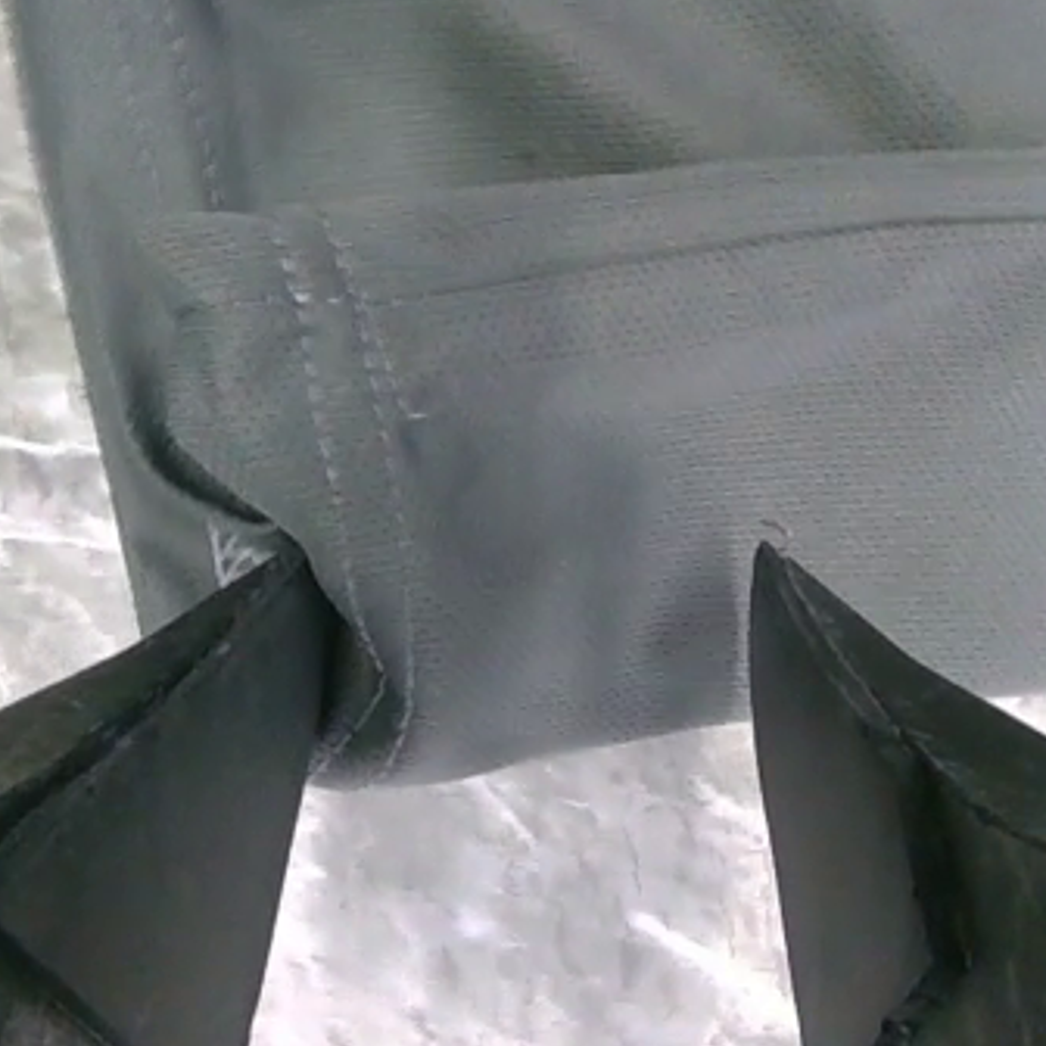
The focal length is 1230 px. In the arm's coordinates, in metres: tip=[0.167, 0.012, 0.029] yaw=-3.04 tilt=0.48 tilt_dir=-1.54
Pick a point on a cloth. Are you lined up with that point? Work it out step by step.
Cloth: pixel (935, 141)
Spot straight below the gripper: (532, 532)
Offset right in the picture ≈ 0.051 m
Offset up in the picture ≈ 0.049 m
Picture right, in the arm's axes = (cos(yaw), sin(yaw)) = (cos(-3.04), sin(-3.04)) = (-0.995, -0.101)
Picture up, in the arm's axes = (-sin(yaw), cos(yaw)) = (0.101, -0.995)
Move = offset right * picture right + offset up * picture up = 0.051 * (-0.995, -0.101) + 0.049 * (0.101, -0.995) = (-0.046, -0.054) m
Target = tip + move = (0.167, 0.012) + (-0.046, -0.054) = (0.121, -0.042) m
Distance to move = sqrt((-0.046)^2 + (-0.054)^2) = 0.071 m
Lined up (within 0.02 m)? 0.071 >= 0.02, so no
